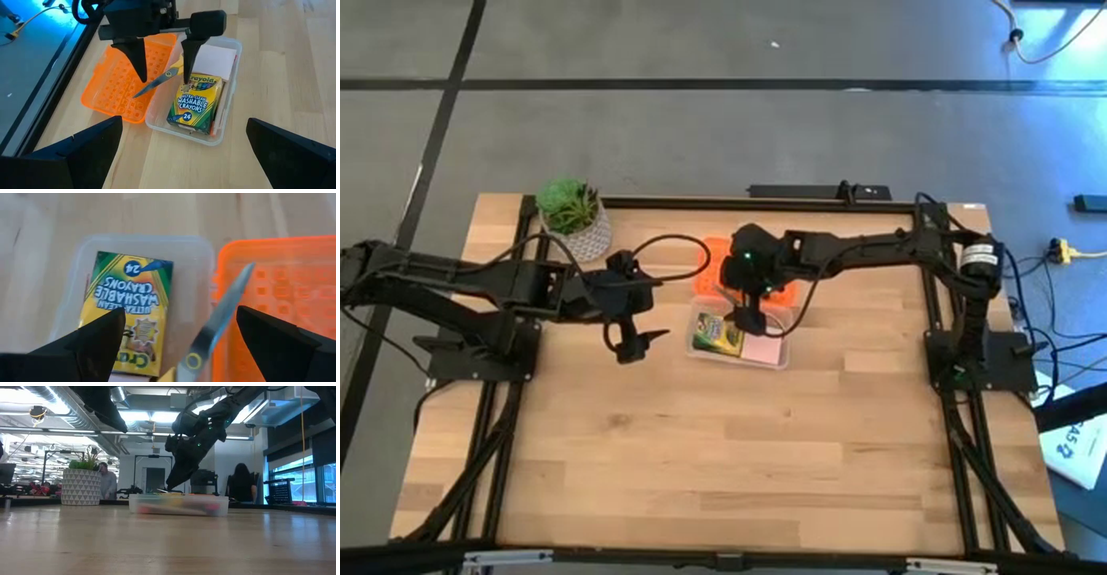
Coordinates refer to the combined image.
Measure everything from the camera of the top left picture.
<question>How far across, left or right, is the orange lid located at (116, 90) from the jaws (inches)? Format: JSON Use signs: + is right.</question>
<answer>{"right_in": -4.9}</answer>
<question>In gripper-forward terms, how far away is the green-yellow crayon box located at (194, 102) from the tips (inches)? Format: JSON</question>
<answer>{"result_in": 6.7}</answer>
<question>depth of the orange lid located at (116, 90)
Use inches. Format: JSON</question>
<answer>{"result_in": 14.4}</answer>
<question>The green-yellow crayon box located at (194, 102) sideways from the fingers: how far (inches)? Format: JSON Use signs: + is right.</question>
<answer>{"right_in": 1.2}</answer>
